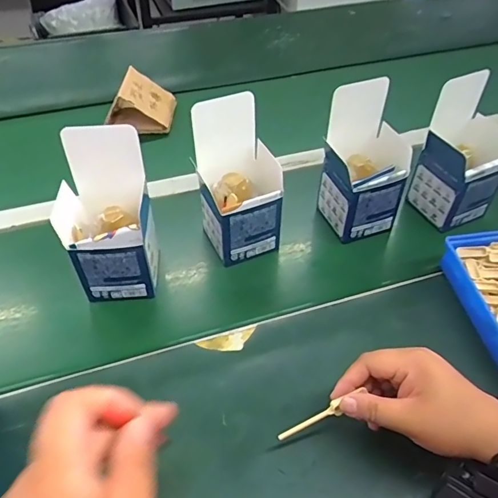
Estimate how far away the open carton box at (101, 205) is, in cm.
51.1
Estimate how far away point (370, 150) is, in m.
0.541
